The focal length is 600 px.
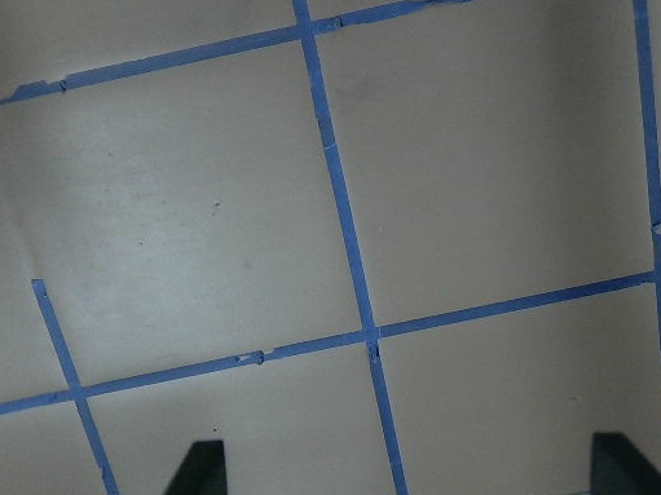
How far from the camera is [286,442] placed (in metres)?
0.521

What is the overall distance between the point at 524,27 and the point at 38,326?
441 millimetres

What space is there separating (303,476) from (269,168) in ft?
0.891

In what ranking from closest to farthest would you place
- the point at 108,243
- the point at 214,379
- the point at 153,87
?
the point at 153,87, the point at 108,243, the point at 214,379

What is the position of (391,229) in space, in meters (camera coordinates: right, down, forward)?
(0.048, -0.014, 0.465)

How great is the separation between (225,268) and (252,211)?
0.169 ft

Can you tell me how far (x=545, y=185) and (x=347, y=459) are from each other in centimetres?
28.6

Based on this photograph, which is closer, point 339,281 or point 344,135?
point 344,135

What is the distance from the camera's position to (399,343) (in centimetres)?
49.2

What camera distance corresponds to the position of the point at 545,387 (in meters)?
0.501

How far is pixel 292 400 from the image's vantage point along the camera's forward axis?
20.06 inches

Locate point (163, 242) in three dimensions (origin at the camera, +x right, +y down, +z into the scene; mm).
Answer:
(-129, -4, 473)

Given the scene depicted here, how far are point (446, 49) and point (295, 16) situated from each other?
0.111m

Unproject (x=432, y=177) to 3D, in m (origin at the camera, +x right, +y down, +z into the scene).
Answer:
(0.078, -0.054, 0.453)

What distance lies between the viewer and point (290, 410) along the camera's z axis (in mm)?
512

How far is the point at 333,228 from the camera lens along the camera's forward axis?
466 mm

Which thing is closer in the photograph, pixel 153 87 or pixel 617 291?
pixel 153 87

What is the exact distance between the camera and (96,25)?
42.9 cm

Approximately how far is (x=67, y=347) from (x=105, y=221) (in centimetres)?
11.2

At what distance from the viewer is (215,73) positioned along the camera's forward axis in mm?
436

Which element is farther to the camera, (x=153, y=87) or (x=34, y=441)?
(x=34, y=441)

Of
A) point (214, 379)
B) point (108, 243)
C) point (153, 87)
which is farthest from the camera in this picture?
point (214, 379)

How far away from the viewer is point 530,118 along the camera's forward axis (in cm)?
43.8
